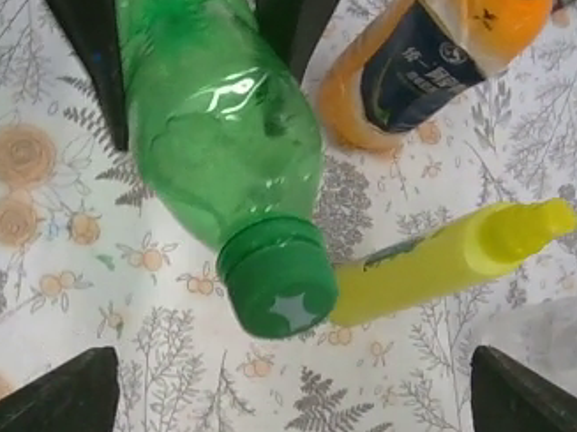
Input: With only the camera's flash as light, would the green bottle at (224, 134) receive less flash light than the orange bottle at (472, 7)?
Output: No
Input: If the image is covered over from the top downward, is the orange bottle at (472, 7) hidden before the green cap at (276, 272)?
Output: Yes
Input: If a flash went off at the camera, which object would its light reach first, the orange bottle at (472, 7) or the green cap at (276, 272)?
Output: The green cap
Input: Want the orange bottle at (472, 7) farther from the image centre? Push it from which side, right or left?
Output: Left
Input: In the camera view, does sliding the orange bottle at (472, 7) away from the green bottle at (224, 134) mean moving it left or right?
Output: Right
